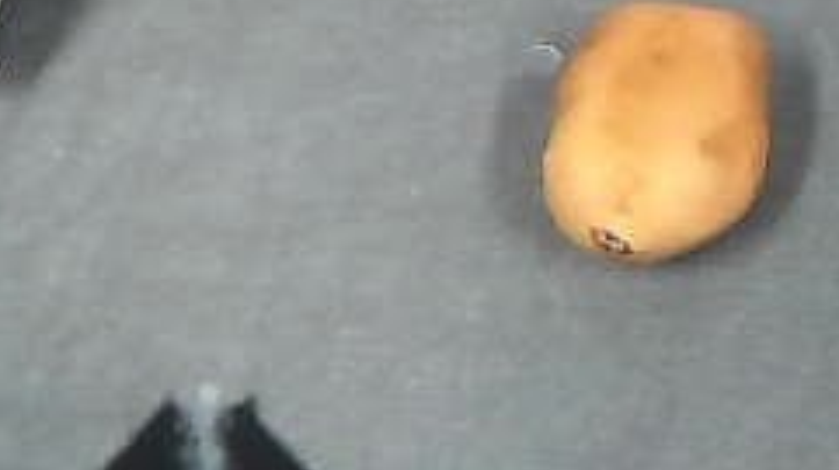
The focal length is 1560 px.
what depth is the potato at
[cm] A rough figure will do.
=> Close to 45 centimetres.
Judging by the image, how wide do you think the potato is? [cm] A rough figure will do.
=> It measures about 6 centimetres.
